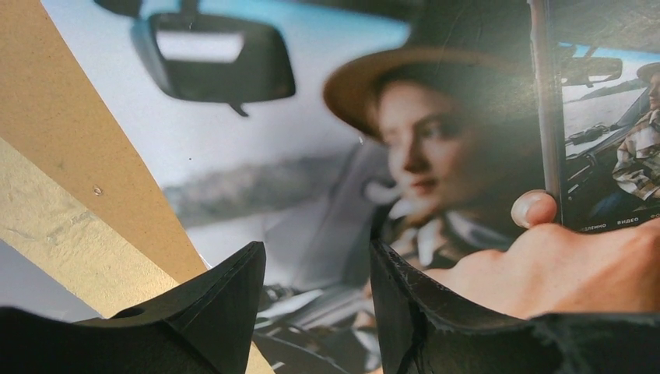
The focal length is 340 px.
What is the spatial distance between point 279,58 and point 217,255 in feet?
0.336

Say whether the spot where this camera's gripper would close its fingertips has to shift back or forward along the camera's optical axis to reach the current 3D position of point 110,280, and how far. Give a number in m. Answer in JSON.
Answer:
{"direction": "forward", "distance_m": 0.042}

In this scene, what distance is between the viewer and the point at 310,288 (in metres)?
0.169

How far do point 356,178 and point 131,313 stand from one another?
0.283 ft

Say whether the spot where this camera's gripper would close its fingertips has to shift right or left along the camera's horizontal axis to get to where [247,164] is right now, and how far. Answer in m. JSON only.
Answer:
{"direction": "left", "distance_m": 0.028}

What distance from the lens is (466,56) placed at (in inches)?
4.10

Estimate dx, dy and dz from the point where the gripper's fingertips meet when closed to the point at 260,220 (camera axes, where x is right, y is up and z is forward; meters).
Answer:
(-0.026, 0.011, 0.003)

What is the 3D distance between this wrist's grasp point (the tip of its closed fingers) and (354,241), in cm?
1.7

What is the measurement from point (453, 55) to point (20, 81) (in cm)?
16.2

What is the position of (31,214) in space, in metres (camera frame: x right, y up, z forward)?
(-0.155, -0.012, 0.169)

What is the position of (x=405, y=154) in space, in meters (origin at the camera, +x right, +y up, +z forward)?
(0.026, 0.013, 0.124)

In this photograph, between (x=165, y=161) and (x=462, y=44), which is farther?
(x=165, y=161)

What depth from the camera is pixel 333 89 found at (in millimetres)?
115

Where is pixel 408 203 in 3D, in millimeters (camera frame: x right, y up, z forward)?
(30, -5, 135)

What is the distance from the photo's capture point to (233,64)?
0.378 feet

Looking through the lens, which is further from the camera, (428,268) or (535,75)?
(428,268)

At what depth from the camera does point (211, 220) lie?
0.507 feet

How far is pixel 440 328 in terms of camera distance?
0.178 feet

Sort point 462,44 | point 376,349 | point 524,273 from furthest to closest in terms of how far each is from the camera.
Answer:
point 376,349
point 524,273
point 462,44

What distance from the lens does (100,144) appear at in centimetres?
14.0

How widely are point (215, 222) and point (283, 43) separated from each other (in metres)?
0.087

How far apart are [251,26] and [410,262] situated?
114 millimetres

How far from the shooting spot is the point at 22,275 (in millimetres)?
201

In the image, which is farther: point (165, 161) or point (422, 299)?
point (165, 161)

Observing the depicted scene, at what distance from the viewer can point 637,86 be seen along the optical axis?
103 mm

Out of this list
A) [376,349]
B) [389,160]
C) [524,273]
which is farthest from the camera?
[376,349]

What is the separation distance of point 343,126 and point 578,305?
137 millimetres
